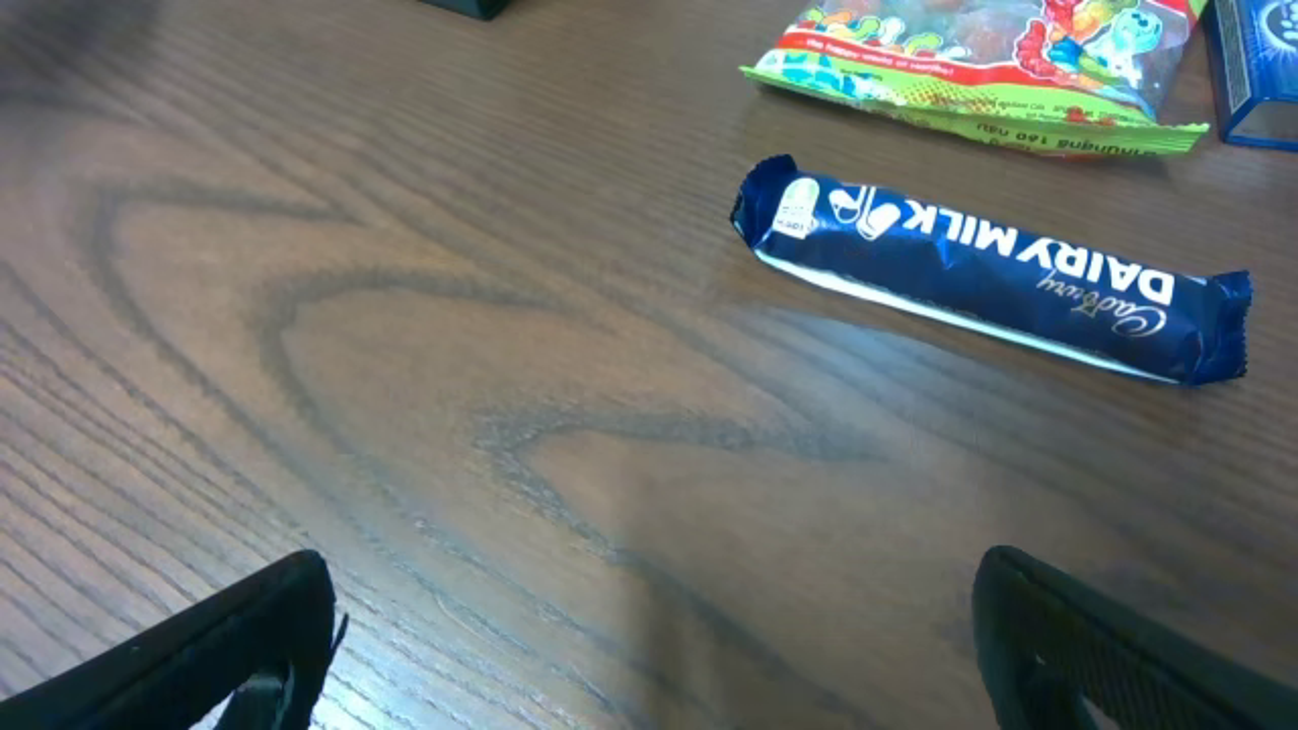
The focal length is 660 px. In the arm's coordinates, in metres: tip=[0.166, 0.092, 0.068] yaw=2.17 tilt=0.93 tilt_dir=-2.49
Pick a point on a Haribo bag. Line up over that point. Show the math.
Haribo bag: pixel (1029, 74)
Going straight down, the gripper lands at: (664, 654)
Gap right in the image ≈ 0.124 m
Gap up in the image ≈ 0.177 m
Image right, in the arm's axes = (cos(yaw), sin(yaw)) = (cos(2.17), sin(2.17)) = (-0.564, 0.826)
Image up, in the arm's axes = (-sin(yaw), cos(yaw)) = (-0.826, -0.564)
Move = gap right * image right + gap up * image up = 0.124 * (-0.564, 0.826) + 0.177 * (-0.826, -0.564) = (-0.216, 0.003) m
Goal = tip + move = (0.166, 0.092) + (-0.216, 0.003) = (-0.050, 0.095) m
Length of the move = sqrt((-0.216)^2 + 0.003^2) = 0.216 m
Lined up to begin with (within 0.02 m)? 0.216 >= 0.02, so no
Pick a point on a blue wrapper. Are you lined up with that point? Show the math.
Blue wrapper: pixel (1051, 295)
Going straight down, the gripper lands at: (664, 654)
Gap right in the image ≈ 0.108 m
Gap up in the image ≈ 0.089 m
Image right, in the arm's axes = (cos(yaw), sin(yaw)) = (cos(2.17), sin(2.17)) = (-0.564, 0.826)
Image up, in the arm's axes = (-sin(yaw), cos(yaw)) = (-0.826, -0.564)
Move = gap right * image right + gap up * image up = 0.108 * (-0.564, 0.826) + 0.089 * (-0.826, -0.564) = (-0.134, 0.039) m
Goal = tip + move = (0.166, 0.092) + (-0.134, 0.039) = (0.032, 0.131) m
Length of the move = sqrt((-0.134)^2 + 0.039^2) = 0.140 m
Lined up (within 0.02 m)? 0.140 >= 0.02, so no
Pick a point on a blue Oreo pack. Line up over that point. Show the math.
Blue Oreo pack: pixel (1260, 90)
Going straight down, the gripper lands at: (664, 654)
Gap right in the image ≈ 0.198 m
Gap up in the image ≈ 0.170 m
Image right, in the arm's axes = (cos(yaw), sin(yaw)) = (cos(2.17), sin(2.17)) = (-0.564, 0.826)
Image up, in the arm's axes = (-sin(yaw), cos(yaw)) = (-0.826, -0.564)
Move = gap right * image right + gap up * image up = 0.198 * (-0.564, 0.826) + 0.170 * (-0.826, -0.564) = (-0.252, 0.068) m
Goal = tip + move = (0.166, 0.092) + (-0.252, 0.068) = (-0.086, 0.160) m
Length of the move = sqrt((-0.252)^2 + 0.068^2) = 0.261 m
Lined up to begin with (within 0.02 m)? 0.261 >= 0.02, so no
